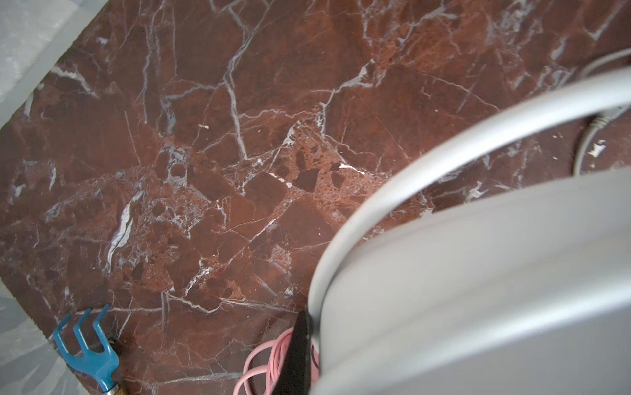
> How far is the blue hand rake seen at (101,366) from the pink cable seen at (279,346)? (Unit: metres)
0.275 m
